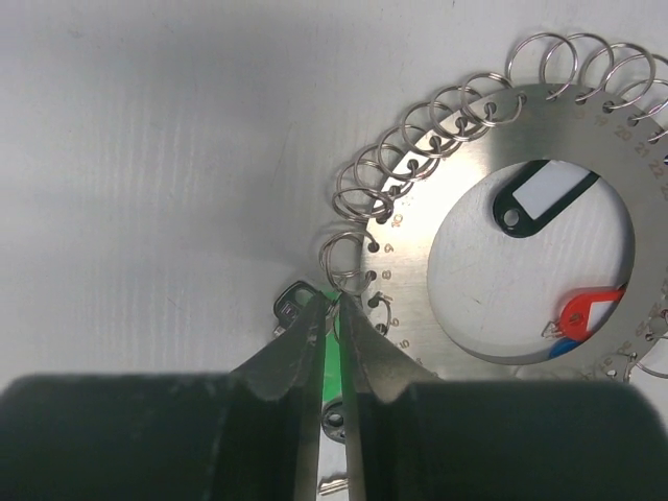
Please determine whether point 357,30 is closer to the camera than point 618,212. Yes.
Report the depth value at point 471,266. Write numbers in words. Seven inches.
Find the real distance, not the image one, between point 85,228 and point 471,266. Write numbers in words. Six inches.
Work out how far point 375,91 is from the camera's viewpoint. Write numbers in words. Six inches.
